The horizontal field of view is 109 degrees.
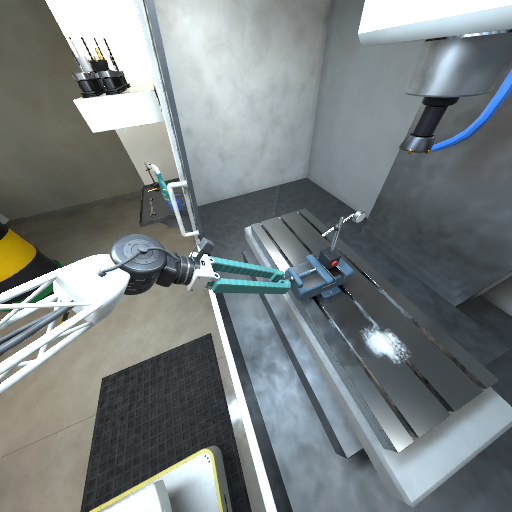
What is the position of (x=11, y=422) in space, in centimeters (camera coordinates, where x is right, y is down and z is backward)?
(-173.2, 118.0, -127.4)

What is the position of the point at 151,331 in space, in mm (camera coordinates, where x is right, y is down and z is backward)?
(-960, 693, -1652)

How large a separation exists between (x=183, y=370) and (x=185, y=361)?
0.06 metres

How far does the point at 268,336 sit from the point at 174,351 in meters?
1.00

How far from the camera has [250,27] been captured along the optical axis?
1.21 metres

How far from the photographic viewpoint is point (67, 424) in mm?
1246

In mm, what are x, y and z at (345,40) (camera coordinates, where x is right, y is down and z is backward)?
(627, -1511, -1261)

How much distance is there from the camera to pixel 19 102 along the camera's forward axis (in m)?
2.28

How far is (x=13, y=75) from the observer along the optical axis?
2.14 meters

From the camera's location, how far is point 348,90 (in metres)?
1.36

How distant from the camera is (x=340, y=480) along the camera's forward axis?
24.28 inches

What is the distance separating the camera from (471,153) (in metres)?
0.65

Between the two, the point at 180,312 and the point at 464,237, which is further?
the point at 180,312

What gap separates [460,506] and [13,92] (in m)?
4.87

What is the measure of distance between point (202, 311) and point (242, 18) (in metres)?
2.21

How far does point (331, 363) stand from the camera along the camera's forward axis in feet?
2.07

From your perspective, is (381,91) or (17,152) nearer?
(381,91)

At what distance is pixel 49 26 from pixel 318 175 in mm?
3449

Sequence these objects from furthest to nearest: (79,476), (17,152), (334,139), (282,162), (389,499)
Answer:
(17,152), (282,162), (334,139), (79,476), (389,499)

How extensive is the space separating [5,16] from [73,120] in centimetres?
89.0

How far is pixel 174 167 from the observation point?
2.22m

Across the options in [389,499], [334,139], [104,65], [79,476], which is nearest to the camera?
[389,499]

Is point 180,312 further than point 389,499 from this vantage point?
Yes
